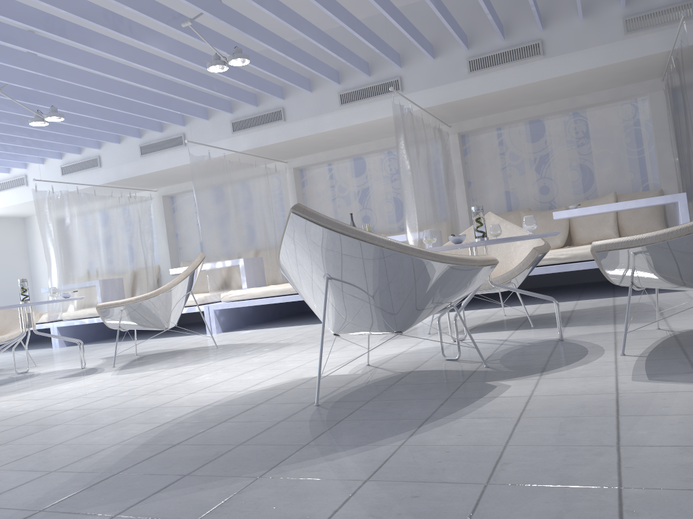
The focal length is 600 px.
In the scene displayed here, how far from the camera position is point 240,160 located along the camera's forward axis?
296 inches

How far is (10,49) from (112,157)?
302 centimetres

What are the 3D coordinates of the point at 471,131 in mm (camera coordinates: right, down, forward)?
(1457, -1497, 7004)

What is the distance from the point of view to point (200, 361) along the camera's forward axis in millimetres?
3962

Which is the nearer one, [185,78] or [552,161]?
[185,78]

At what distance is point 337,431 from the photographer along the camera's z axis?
1832 mm

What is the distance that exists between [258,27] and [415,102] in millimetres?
1867

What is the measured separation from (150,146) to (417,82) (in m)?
3.50

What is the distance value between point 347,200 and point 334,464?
6.39m

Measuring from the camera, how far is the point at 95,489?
1574 millimetres

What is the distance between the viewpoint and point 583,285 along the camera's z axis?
6.13 m

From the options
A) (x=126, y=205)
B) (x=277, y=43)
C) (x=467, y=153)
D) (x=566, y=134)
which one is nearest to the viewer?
(x=277, y=43)

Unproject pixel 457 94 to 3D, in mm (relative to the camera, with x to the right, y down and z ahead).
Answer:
(1098, -1642, 5954)

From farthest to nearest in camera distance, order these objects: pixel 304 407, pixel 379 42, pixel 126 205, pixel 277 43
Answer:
1. pixel 126 205
2. pixel 379 42
3. pixel 277 43
4. pixel 304 407

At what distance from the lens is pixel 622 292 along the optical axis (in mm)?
4865

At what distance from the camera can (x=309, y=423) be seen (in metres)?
1.97

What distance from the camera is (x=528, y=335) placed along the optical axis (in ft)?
10.7

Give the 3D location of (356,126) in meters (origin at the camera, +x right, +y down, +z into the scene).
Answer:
(0.11, -1.44, 6.52)

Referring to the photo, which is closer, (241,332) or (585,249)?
(585,249)

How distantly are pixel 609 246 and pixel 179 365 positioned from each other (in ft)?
8.97

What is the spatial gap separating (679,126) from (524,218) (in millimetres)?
3430

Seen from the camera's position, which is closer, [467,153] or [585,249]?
[585,249]

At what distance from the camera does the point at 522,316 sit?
415 centimetres
